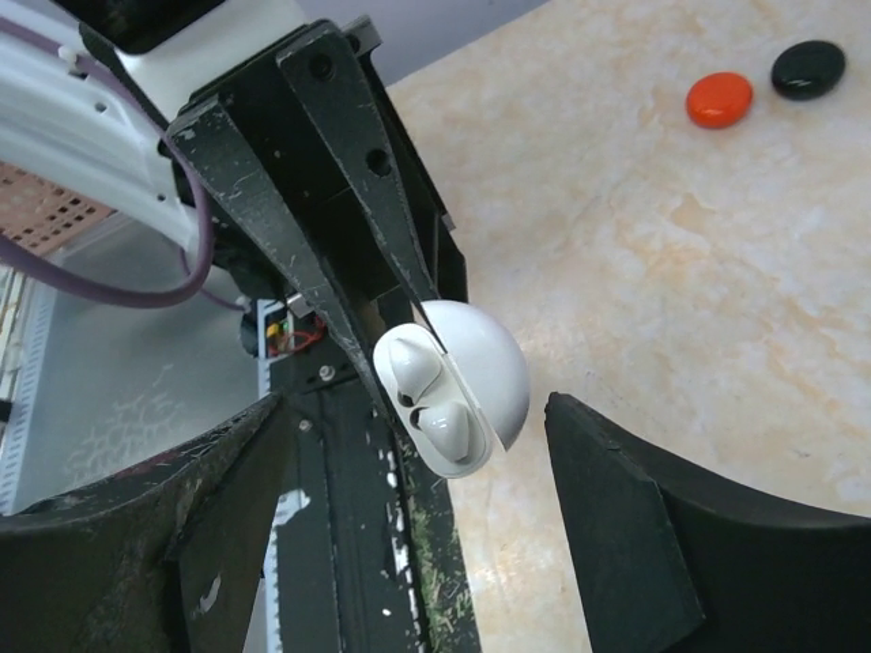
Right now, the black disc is 0.444m from the gripper tips.
